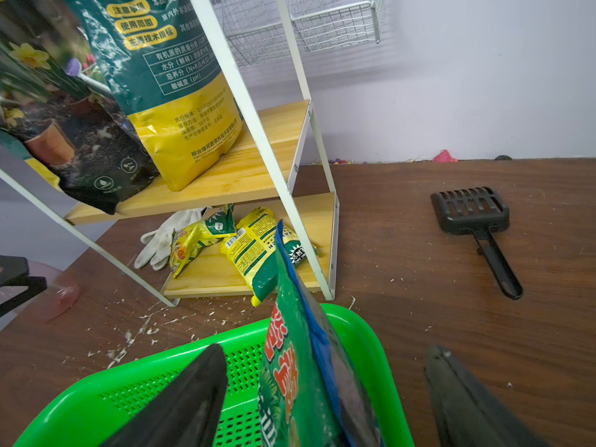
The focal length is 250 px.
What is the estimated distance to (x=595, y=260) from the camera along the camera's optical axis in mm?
299

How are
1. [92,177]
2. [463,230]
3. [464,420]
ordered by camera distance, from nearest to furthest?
[464,420]
[92,177]
[463,230]

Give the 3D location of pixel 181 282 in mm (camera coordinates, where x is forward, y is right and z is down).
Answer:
(453, -196, 93)

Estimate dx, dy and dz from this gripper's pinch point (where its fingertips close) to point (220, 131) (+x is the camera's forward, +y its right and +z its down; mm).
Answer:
(203, -98, -148)

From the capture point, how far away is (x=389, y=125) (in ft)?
1.77

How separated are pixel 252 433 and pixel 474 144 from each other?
1.988 ft

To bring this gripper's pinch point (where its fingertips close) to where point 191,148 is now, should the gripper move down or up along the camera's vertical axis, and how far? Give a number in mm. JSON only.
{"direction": "up", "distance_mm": 123}

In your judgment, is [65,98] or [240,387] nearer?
[65,98]

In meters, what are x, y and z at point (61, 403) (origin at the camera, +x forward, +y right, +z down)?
(0.299, -0.249, 0.179)

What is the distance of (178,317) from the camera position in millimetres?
449

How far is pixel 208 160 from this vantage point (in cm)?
30.0

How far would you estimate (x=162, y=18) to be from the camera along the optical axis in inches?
8.91

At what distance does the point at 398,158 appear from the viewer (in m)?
0.58

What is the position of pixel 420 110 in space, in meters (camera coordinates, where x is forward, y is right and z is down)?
(0.496, 0.258, -0.220)

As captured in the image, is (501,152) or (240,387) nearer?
(240,387)

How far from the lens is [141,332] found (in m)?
0.45

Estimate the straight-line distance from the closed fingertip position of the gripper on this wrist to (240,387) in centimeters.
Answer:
26.7

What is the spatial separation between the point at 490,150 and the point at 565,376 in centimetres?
40.9

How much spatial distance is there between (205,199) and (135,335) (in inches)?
12.42

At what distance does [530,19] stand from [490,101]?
0.12 metres

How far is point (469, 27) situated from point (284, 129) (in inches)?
14.20

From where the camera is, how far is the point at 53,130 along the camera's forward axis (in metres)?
0.25

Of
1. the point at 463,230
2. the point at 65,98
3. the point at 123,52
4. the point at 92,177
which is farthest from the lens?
the point at 463,230

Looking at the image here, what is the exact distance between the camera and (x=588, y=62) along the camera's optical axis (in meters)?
0.35

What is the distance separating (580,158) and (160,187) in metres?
0.70

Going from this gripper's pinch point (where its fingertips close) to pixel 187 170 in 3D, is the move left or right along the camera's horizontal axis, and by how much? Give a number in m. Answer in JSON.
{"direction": "left", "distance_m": 0.130}

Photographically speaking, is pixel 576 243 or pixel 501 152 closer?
pixel 576 243
